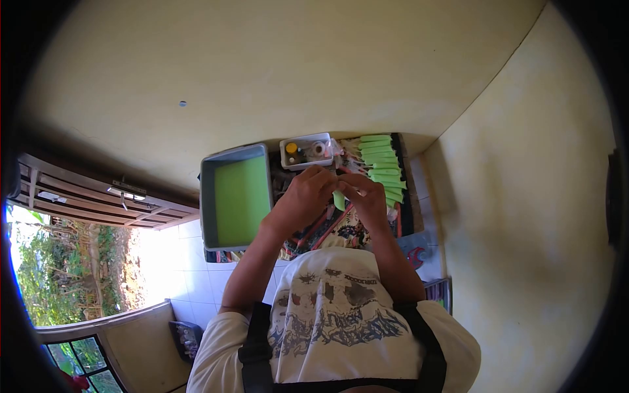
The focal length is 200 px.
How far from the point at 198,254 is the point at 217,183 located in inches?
45.39

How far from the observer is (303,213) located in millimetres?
335

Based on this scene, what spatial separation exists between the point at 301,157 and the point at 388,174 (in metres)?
0.360

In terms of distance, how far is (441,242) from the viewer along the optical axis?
3.450 ft

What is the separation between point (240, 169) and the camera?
2.729 feet

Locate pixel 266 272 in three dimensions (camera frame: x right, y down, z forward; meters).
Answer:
(-0.096, 0.143, 0.364)

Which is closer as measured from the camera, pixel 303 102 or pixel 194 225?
pixel 303 102

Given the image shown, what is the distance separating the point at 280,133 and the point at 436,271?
124.5cm

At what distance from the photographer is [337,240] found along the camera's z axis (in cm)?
78.7

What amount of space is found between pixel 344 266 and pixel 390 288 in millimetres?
120

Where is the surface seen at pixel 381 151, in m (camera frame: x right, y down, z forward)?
(0.284, -0.202, 0.817)

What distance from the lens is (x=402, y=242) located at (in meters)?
1.174

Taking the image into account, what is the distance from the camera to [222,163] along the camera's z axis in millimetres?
831

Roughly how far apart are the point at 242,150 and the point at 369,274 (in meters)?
0.650

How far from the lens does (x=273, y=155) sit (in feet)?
2.916

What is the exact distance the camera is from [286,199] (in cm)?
34.0

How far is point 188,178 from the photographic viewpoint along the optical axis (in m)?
0.913

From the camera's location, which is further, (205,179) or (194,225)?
(194,225)

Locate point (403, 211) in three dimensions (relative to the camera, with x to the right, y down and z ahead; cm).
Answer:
(36.4, 5.5, 78.3)

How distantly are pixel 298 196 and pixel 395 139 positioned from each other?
27.18 inches
